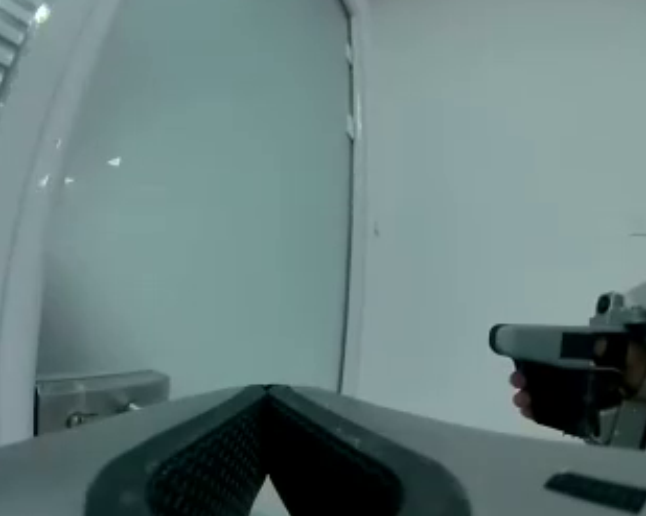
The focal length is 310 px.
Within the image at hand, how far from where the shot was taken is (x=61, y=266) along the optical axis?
0.232m

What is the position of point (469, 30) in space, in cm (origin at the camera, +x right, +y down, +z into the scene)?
(71.1, -100.9, 121.8)

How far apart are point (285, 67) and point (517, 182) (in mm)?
913

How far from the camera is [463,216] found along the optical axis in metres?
1.139

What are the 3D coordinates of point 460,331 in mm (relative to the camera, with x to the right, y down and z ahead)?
(480, 253, 1080)

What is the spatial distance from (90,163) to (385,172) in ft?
3.788

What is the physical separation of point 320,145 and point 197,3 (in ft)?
1.689

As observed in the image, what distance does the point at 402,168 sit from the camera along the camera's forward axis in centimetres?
124.9

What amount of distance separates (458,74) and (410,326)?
1054 millimetres

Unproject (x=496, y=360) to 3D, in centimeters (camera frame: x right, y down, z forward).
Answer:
(59.1, 34.4, 102.2)

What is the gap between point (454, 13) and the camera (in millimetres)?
1253

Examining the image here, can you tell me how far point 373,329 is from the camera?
3.901 ft

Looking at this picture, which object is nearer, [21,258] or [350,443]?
[350,443]

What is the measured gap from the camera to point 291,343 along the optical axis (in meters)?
0.720

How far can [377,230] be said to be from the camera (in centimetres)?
124.3

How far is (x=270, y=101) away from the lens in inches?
23.68

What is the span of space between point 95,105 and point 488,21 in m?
1.654

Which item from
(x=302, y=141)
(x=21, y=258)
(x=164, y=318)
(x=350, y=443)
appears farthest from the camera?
(x=302, y=141)

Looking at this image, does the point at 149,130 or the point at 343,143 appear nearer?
the point at 149,130

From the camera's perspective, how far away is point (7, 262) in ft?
0.507

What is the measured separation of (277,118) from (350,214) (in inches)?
19.55

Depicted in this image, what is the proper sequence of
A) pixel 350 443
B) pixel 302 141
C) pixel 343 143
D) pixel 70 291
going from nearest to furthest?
pixel 350 443 → pixel 70 291 → pixel 302 141 → pixel 343 143
